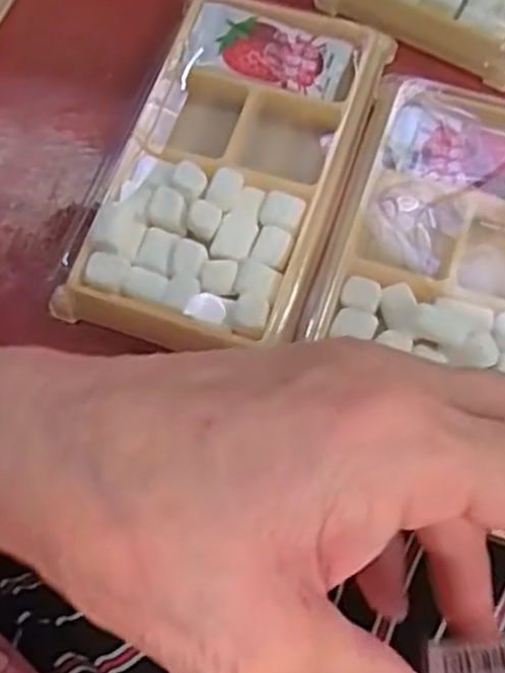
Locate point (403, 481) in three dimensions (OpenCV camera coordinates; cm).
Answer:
(2.7, 2.6, 14.2)

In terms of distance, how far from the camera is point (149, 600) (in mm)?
139

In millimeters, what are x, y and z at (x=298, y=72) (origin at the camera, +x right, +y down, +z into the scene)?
(16, -95, 271)

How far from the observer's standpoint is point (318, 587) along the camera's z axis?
0.15 m

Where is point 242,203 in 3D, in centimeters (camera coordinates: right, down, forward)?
(-0.3, -4.5, 25.5)

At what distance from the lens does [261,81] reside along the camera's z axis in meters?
0.27

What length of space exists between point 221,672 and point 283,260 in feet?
0.45

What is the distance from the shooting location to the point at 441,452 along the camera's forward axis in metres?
0.14

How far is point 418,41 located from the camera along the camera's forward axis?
0.919 ft

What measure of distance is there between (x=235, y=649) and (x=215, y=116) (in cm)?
19.2

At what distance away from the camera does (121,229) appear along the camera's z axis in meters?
0.25

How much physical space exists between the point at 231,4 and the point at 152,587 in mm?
219

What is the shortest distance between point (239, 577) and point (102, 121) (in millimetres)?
200

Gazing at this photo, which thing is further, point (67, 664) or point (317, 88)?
point (67, 664)

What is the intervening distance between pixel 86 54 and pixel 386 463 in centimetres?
22.3

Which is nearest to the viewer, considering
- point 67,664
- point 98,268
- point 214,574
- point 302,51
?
point 214,574

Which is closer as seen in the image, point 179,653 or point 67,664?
point 179,653

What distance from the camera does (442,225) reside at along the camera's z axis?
24.9 centimetres

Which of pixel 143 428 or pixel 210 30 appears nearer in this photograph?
pixel 143 428

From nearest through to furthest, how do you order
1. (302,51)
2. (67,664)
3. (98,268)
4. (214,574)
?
(214,574), (98,268), (302,51), (67,664)

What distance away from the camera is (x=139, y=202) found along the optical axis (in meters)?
0.25

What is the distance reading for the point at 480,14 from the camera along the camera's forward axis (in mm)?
279

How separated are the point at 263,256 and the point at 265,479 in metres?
0.12
